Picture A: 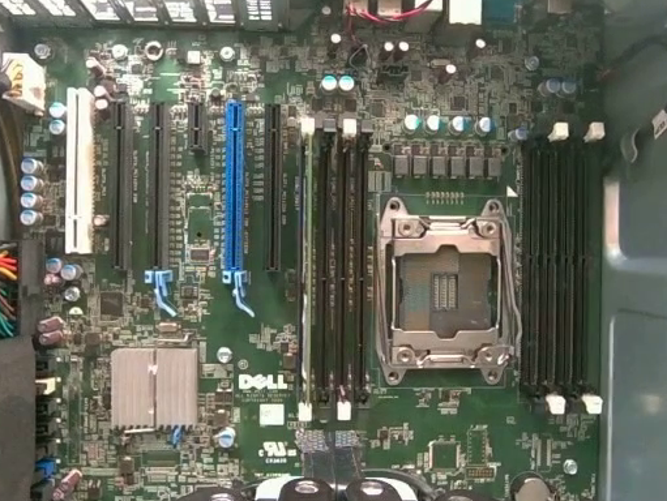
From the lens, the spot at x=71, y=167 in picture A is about 25.9 cm away.
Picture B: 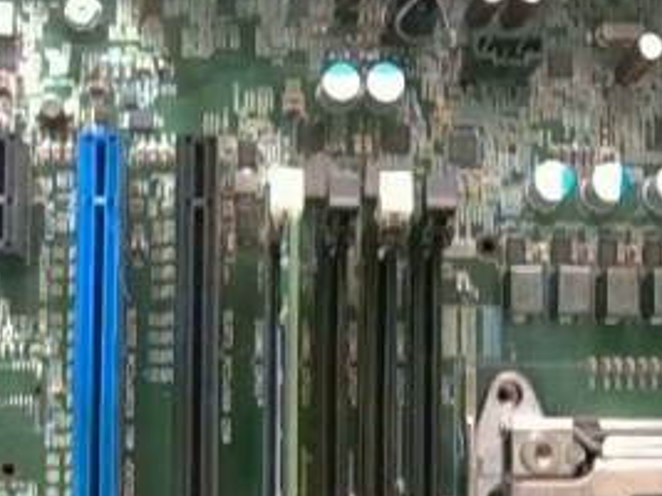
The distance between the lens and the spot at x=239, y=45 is 22.4 cm.
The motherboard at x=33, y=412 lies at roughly 20.3 cm from the camera.
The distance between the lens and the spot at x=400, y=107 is 22.4 cm.
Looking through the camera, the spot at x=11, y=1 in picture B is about 22.0 cm away.
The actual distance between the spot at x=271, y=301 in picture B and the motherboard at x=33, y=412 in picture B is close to 5.6 cm.
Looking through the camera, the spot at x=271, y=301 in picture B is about 21.1 cm away.
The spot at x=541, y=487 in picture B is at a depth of 20.3 cm.
